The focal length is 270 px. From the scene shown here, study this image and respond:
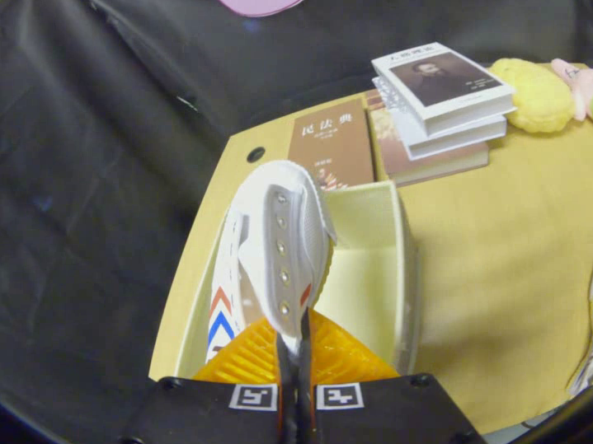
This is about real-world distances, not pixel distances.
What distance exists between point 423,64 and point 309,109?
0.320 m

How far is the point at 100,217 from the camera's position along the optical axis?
2.003 feet

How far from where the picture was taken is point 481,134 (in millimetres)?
308

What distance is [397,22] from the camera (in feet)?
1.491

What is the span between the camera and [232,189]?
24.57 inches

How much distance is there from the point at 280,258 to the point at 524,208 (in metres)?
0.361

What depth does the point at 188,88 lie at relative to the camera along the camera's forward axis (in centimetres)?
72.4

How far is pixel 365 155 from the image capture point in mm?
418

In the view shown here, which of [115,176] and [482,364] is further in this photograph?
[115,176]

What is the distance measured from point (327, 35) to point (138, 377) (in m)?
1.270

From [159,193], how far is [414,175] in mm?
716

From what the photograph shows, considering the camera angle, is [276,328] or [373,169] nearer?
[276,328]

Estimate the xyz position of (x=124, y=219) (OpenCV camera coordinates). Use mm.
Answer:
(-496, -2, 673)

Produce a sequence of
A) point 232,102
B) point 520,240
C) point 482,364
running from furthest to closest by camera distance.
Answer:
1. point 232,102
2. point 520,240
3. point 482,364

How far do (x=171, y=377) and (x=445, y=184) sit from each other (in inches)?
16.41

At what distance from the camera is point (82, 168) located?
55.6 centimetres

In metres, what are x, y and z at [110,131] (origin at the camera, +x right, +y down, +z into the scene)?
(-0.544, -0.295, 0.612)

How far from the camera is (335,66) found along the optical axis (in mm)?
623

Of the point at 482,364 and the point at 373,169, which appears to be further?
the point at 373,169

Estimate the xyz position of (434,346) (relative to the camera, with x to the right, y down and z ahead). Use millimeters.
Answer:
(165, 175, 264)

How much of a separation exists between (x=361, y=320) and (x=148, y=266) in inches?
26.44

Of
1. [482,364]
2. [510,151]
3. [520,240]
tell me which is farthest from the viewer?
[510,151]

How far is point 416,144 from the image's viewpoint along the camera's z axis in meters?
0.340
